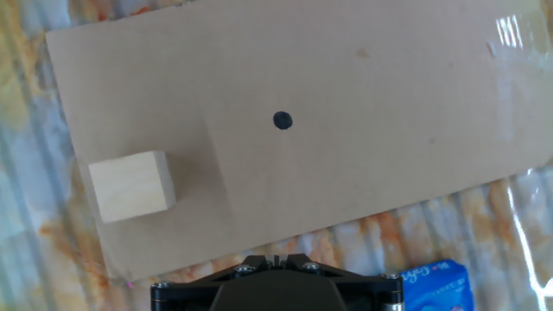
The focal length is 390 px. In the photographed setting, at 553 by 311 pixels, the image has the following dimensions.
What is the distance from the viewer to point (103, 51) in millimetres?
433

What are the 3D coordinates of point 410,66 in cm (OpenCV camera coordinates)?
(15.6, -11.2, 46.8)

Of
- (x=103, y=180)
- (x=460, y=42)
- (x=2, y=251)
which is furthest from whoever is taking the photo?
(x=460, y=42)

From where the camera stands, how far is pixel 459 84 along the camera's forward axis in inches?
18.67

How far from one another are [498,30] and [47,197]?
56.1cm

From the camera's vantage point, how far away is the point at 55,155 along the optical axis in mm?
431

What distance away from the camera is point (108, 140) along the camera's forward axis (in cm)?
43.1

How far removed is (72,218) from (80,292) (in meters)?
0.08

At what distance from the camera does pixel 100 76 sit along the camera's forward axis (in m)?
0.43

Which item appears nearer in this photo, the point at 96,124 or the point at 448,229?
the point at 96,124

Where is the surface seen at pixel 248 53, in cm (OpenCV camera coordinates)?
(-3.6, -12.3, 44.8)

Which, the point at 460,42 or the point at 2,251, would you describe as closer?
the point at 2,251

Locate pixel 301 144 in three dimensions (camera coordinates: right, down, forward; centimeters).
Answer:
(2.6, -1.9, 45.4)

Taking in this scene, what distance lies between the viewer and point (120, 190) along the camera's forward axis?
1.224ft

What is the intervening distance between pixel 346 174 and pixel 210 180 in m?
0.16

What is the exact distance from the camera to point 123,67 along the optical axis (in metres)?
0.43

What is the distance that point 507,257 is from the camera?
490mm

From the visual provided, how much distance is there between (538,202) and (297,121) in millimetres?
324

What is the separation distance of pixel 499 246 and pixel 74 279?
1.654 feet

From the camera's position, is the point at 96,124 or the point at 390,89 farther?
the point at 390,89

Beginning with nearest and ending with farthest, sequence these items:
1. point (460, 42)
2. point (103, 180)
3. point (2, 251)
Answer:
point (103, 180), point (2, 251), point (460, 42)

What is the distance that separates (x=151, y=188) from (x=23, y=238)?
17.4cm

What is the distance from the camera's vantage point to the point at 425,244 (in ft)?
1.56
